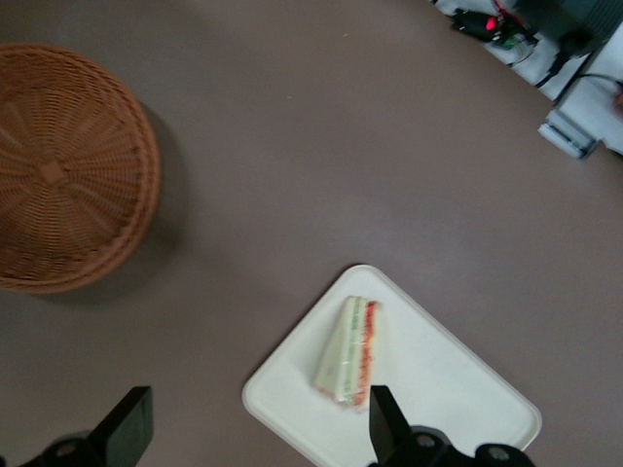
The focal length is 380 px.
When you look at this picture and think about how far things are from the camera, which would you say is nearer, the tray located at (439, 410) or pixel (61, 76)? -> Pixel (61, 76).
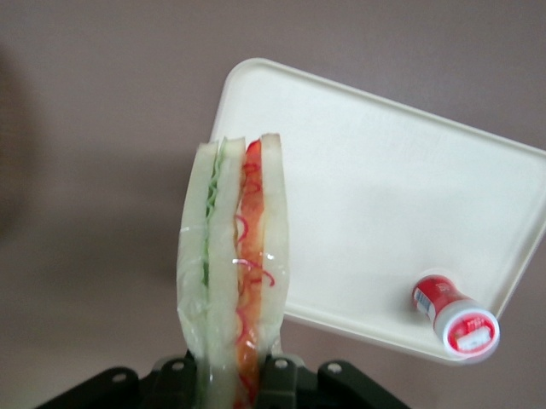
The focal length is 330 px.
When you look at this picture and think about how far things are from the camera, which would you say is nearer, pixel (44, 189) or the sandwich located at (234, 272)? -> The sandwich located at (234, 272).
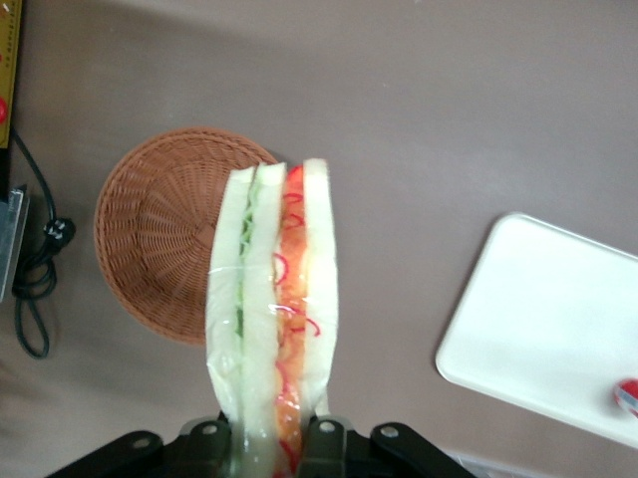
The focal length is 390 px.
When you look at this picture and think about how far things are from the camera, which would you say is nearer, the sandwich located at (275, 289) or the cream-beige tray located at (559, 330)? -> The sandwich.
